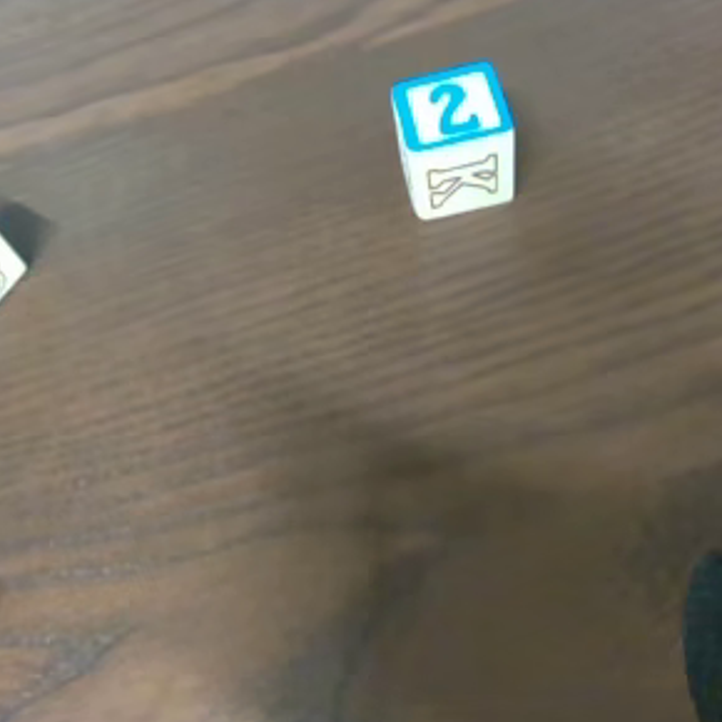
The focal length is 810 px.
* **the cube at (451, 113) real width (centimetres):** 3.0
